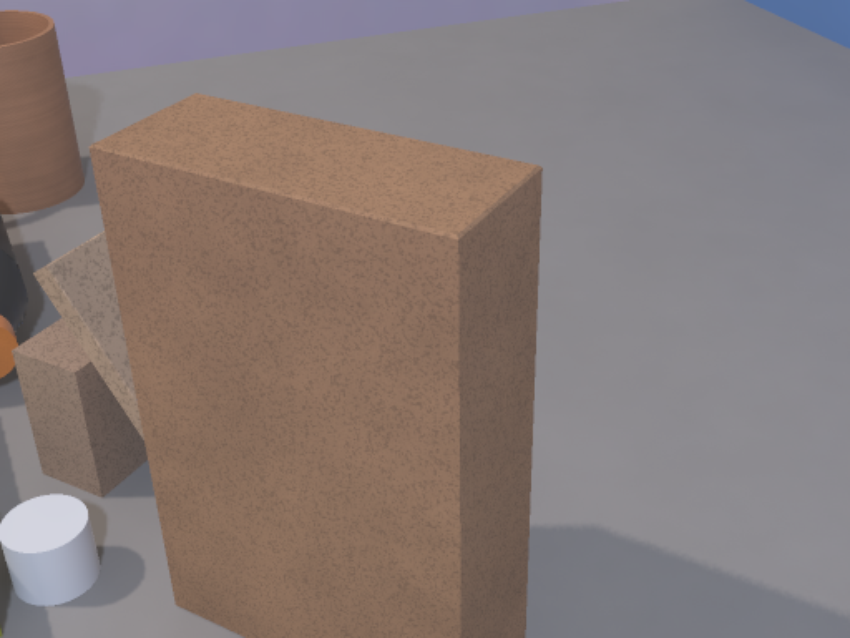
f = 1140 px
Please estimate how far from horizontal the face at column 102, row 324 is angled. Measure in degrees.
57

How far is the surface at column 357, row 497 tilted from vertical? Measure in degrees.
0

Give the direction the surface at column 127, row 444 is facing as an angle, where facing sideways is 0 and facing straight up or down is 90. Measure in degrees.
0

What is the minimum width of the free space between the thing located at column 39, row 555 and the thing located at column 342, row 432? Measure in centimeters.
3.4

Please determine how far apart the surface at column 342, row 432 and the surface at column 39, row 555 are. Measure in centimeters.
14.6

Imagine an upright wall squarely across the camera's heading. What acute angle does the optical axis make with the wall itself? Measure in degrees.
58

